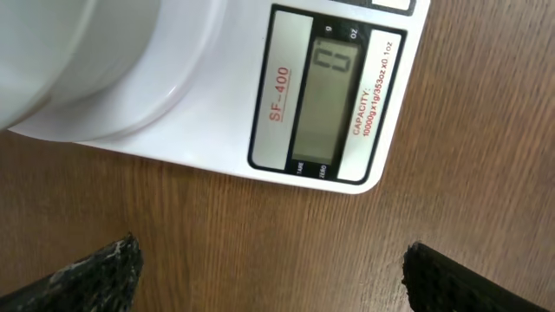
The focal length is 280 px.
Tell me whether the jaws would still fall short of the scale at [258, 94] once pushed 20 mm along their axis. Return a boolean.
True

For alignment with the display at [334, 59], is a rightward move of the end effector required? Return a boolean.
True

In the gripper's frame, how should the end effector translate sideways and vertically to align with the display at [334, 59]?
Right: 24 mm; up: 57 mm.

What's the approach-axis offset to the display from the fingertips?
52 mm.

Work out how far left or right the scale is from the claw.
Left: 7 mm.

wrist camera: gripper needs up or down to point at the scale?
Up.

